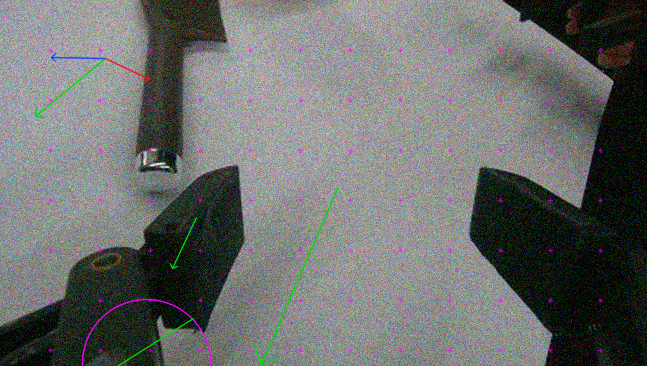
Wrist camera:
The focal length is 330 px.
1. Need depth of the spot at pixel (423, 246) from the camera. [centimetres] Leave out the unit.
18.9
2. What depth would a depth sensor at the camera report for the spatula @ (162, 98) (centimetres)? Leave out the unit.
15.7
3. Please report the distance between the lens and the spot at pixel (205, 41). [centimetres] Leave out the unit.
21.7
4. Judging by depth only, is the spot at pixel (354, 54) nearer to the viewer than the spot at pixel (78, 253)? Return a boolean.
False
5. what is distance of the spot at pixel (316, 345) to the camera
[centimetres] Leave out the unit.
13.9
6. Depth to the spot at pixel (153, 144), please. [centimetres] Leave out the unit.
14.1
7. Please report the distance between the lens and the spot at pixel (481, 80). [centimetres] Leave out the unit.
32.7
